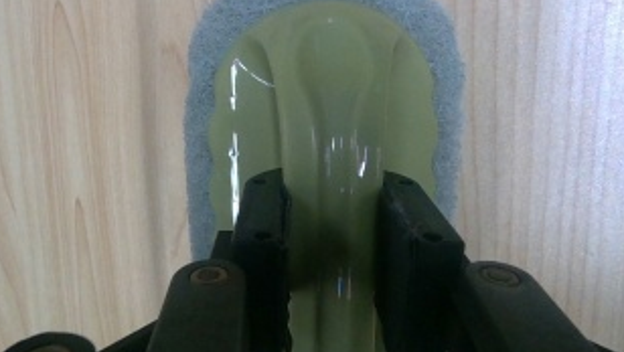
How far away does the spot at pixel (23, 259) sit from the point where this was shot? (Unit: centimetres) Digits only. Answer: 23.7
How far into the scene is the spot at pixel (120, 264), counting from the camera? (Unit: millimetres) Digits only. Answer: 219
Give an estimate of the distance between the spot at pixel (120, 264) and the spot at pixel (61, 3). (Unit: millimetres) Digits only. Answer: 132
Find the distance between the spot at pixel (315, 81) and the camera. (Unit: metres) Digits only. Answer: 0.095
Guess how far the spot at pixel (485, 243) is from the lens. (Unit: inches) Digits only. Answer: 6.7
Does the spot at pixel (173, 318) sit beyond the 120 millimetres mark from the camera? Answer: no
